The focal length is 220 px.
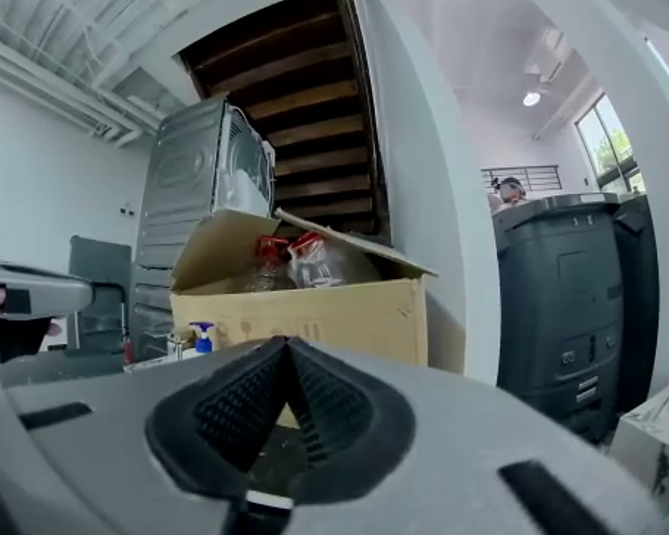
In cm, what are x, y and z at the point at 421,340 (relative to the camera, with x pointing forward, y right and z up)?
(33.1, 13.0, -10.9)

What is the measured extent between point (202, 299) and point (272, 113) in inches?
64.00

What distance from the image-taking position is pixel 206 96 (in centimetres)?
124.6

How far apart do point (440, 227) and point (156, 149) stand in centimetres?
133.8

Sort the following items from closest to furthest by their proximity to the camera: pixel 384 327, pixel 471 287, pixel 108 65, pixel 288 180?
pixel 384 327, pixel 471 287, pixel 108 65, pixel 288 180

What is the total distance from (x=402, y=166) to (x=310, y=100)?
857 mm

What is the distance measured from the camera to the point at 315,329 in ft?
1.146

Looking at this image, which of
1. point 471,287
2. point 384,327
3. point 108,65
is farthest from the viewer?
point 108,65

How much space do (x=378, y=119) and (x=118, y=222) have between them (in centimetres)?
286.8

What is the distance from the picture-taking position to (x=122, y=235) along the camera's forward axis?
1705mm

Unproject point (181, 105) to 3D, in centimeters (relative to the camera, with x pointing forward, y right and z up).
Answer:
(147.9, -146.6, 159.4)

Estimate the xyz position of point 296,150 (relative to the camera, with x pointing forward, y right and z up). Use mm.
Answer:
(1760, -311, 1030)

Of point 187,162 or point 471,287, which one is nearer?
point 471,287

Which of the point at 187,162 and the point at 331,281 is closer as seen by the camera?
the point at 331,281

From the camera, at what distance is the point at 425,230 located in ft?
2.911

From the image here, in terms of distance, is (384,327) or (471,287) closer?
(384,327)

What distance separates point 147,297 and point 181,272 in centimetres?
55.2

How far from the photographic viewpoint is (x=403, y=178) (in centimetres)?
124.3

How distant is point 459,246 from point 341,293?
1.271 feet

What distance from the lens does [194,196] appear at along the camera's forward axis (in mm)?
745

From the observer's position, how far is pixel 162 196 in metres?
0.773

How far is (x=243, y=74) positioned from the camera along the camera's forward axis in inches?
47.14

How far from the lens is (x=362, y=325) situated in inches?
13.23
